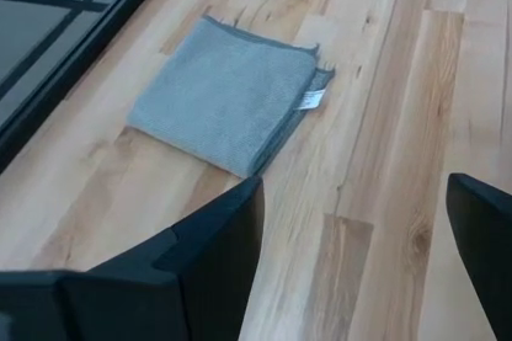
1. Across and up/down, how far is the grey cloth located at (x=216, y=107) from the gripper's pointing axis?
You'd move 108 millimeters left and 61 millimeters down.
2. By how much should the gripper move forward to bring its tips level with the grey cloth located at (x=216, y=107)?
Roughly 271 millimeters ahead of the tips.
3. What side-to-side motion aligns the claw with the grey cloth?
Probably 108 millimeters left.
